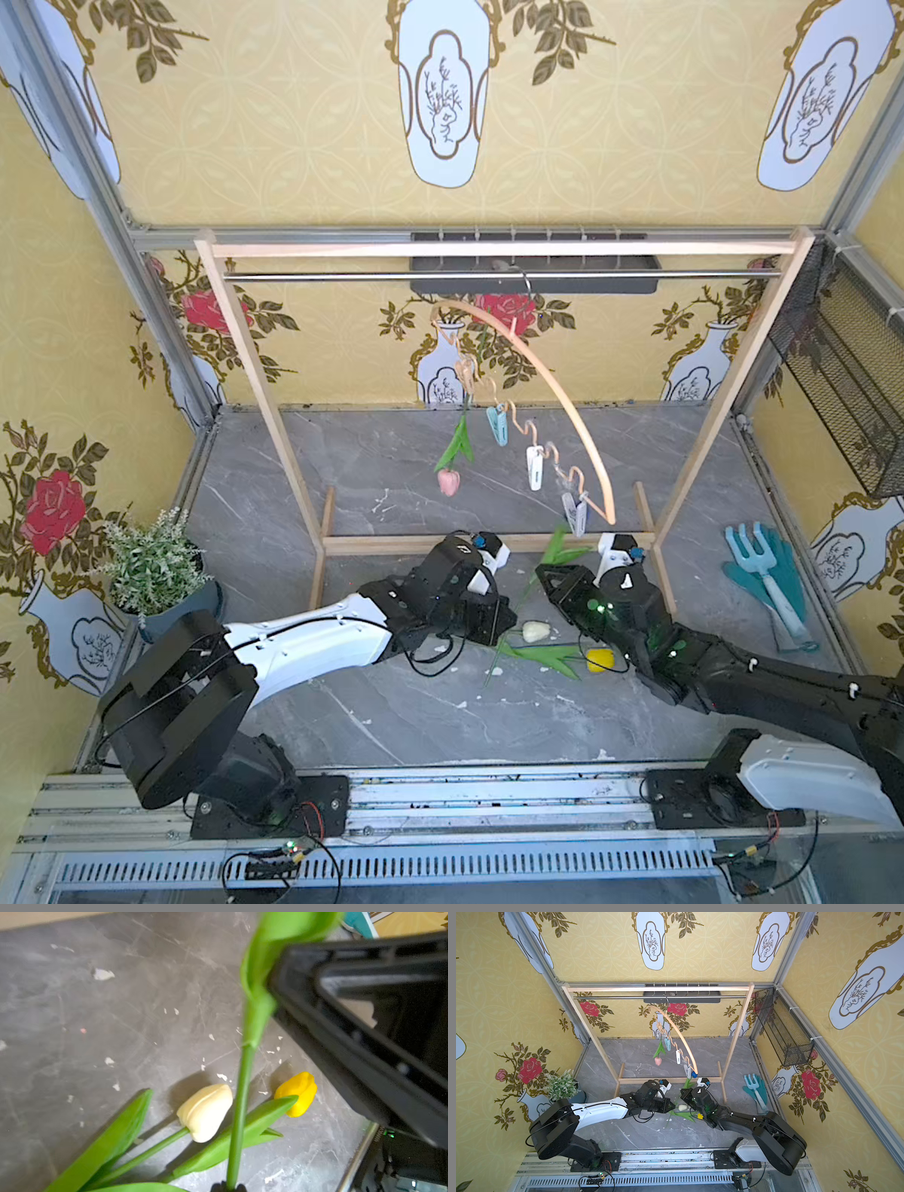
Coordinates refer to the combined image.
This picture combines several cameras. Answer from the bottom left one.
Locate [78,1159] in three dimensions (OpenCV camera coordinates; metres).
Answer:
(-0.089, 0.062, 0.134)

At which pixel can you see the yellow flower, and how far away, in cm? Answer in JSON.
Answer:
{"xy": [298, 1093], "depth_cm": 21.7}

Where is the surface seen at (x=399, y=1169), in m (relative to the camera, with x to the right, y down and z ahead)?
(0.249, 0.156, 0.310)

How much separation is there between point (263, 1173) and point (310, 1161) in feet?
0.246

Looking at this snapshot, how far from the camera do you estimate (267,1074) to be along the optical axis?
239 mm

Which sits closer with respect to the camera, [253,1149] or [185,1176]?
[185,1176]

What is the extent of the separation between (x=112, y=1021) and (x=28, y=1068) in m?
0.056

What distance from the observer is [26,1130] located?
0.126 m

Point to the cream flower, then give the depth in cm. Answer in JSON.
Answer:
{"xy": [205, 1111], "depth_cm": 15.9}

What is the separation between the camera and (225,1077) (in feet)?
0.682

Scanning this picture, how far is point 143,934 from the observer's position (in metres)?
0.189

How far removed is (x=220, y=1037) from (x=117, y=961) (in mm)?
99

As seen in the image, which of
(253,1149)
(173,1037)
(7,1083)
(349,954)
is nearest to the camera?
(349,954)

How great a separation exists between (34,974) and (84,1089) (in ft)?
0.239

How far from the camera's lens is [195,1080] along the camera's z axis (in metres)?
0.190

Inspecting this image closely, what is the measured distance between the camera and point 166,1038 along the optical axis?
183mm

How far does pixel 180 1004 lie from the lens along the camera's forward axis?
7.70 inches

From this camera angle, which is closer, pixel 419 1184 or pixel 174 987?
pixel 174 987

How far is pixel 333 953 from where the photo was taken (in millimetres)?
68
